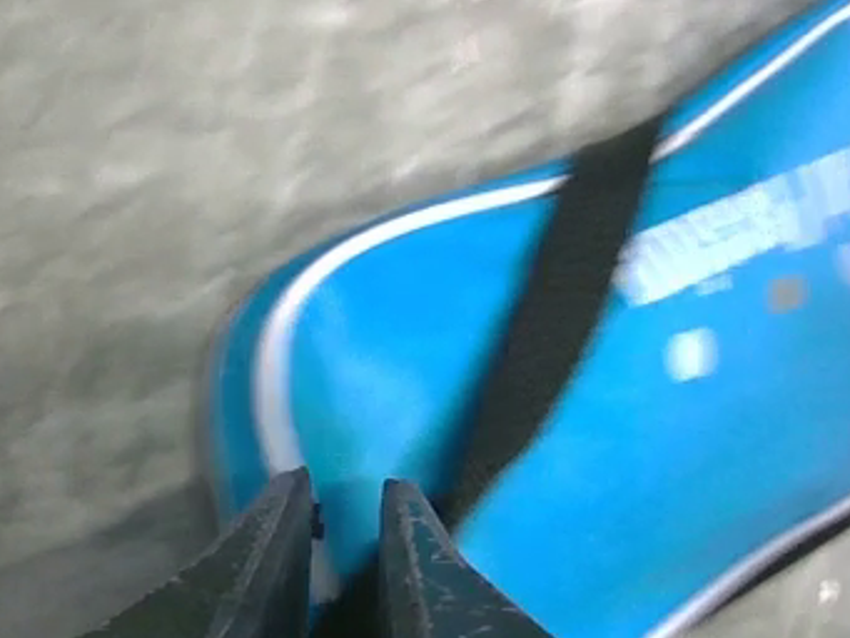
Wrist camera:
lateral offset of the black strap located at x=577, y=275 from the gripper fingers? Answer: 0.043 meters right
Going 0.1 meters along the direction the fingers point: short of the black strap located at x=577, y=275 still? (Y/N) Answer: N
